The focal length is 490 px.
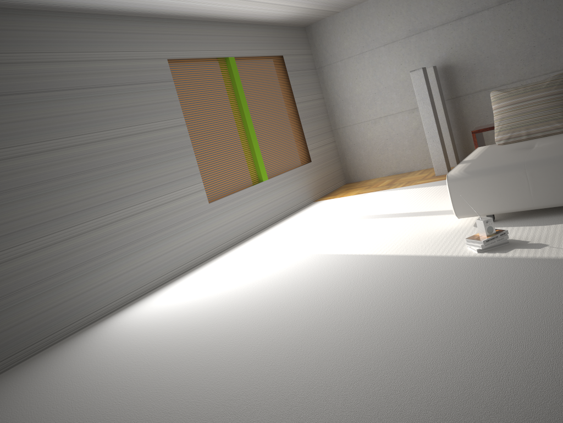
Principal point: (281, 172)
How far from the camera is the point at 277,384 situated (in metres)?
2.63

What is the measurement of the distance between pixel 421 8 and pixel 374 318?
6.47 m

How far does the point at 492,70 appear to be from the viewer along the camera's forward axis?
7769 millimetres

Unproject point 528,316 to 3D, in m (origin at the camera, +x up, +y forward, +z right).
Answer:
(-0.78, 2.61, 1.33)

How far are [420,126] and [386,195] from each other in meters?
1.98

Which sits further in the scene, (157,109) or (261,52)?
(261,52)

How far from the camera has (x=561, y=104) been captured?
16.8ft

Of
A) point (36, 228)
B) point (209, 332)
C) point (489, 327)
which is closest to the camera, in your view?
point (489, 327)

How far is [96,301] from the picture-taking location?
4.84 m

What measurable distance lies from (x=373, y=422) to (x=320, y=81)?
25.8 feet

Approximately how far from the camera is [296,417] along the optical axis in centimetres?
228

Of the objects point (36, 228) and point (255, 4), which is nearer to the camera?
point (36, 228)

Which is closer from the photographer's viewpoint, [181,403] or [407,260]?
[181,403]

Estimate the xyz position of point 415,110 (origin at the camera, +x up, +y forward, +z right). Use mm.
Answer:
(1083, 8568, 2360)

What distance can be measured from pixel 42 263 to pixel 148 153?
1.75 m

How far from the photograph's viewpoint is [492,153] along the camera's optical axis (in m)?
5.04

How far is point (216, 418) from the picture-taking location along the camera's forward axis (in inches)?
97.1

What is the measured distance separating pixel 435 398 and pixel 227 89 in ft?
18.8

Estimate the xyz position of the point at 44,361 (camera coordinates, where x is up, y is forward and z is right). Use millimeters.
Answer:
(-1569, 4042, -1969)

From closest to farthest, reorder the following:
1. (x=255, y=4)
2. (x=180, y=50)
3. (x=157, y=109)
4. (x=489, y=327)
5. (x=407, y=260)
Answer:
1. (x=489, y=327)
2. (x=407, y=260)
3. (x=157, y=109)
4. (x=180, y=50)
5. (x=255, y=4)

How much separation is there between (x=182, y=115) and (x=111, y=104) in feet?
3.46

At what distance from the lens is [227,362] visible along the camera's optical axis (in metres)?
3.08

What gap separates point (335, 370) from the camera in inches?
103
